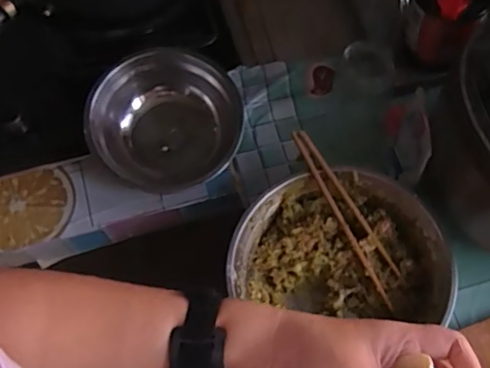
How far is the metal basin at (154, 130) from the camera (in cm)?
72.9
